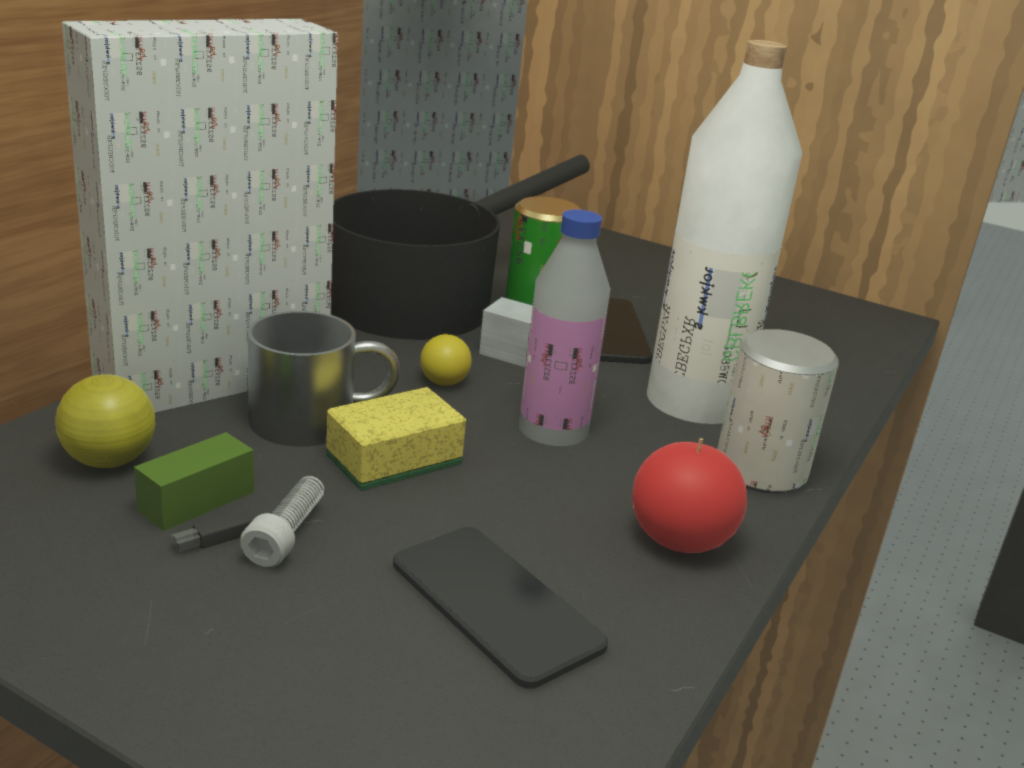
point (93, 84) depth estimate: 71.5 centimeters.
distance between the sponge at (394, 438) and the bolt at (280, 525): 12.2 centimeters.
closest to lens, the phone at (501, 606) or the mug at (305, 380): The phone.
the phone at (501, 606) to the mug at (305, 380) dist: 24.4 centimeters.
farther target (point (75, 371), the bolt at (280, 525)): Point (75, 371).
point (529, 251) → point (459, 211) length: 13.2 centimeters.
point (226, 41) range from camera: 75.8 centimeters.
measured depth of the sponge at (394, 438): 77.4 centimeters.
